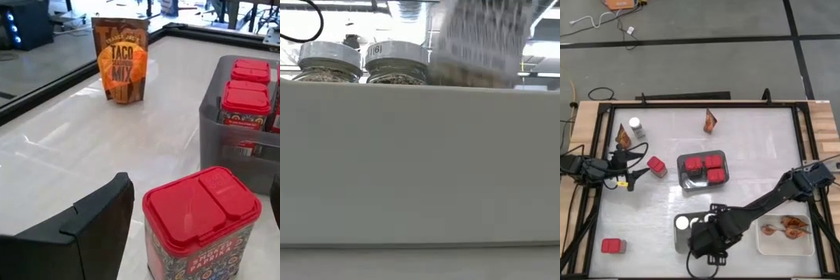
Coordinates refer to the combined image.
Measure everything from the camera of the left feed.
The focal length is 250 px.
In image space, the end effector points at the red container @ x=198, y=222 after moving down.
